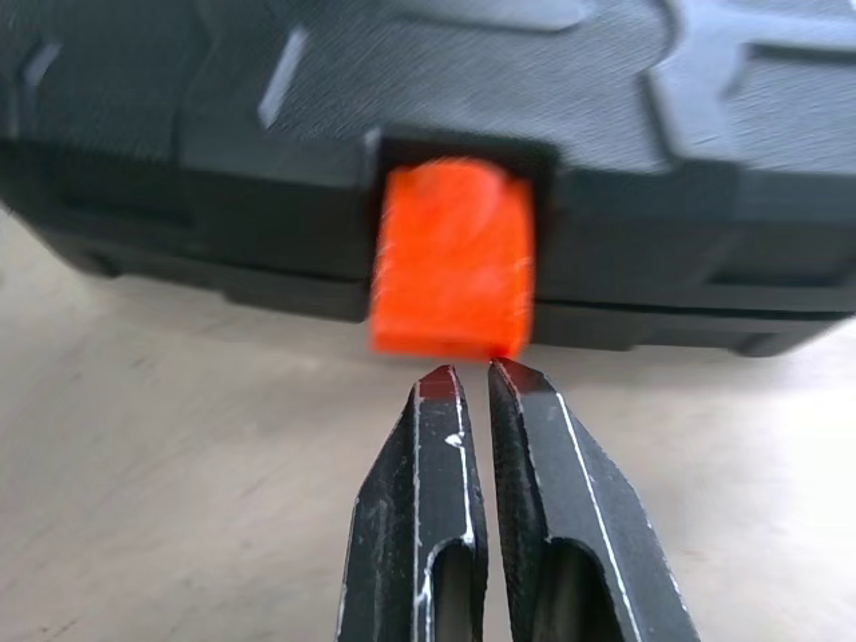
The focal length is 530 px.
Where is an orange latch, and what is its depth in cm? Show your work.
Location: (452, 254)
Edge pixels: (447, 357), (460, 158)
Span in pixels = sqrt((460 - 447)^2 + (357 - 158)^2) = 199 px
True span ≈ 3.8 cm
Depth = focal length * true span / span in pixels = 530 * 3.8 / 199 = 10.1 cm
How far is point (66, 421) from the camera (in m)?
0.13
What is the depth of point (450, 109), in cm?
10.2
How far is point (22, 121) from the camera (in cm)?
10.5
